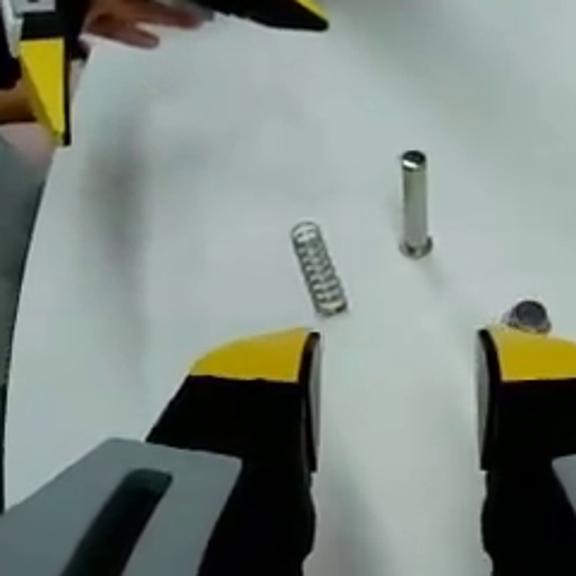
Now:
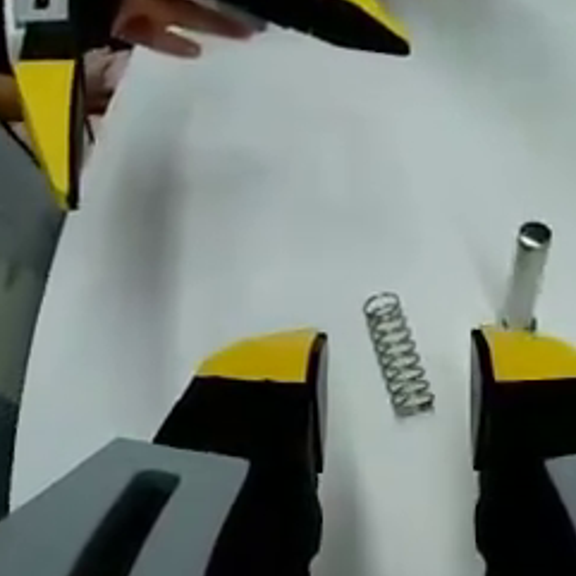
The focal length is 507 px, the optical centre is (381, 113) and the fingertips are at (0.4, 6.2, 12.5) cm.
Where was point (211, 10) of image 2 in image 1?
[165, 6]
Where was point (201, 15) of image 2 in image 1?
[157, 10]
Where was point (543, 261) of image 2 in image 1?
[424, 181]
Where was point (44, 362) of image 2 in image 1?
[26, 340]
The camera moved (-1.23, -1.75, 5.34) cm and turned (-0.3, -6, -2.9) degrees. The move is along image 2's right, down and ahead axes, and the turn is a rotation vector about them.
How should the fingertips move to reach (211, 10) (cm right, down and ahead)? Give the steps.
In image 1: (165, 6)
Lens distortion: too large to triangulate
Depth by eye ≈ 24.5 cm
Right of the camera ≈ -8.7 cm
Down from the camera ≈ -5.2 cm
Offset = (right, down, depth) - fingertips = (-8.7, -5.2, 24.5) - (0.4, 6.2, 12.5) = (-9.1, -11.4, 12.0) cm
Would closing now pinch that exact spot? no
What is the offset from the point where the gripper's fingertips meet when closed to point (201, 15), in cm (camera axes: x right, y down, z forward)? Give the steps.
In image 1: (157, 10)
Lens distortion: too large to triangulate
Depth by eye ≈ 24.7 cm
Right of the camera ≈ -9.3 cm
Down from the camera ≈ -5.0 cm
Offset = (right, down, depth) - fingertips = (-9.3, -5.0, 24.7) - (0.4, 6.2, 12.5) = (-9.7, -11.2, 12.2) cm
Would closing now pinch that exact spot? no
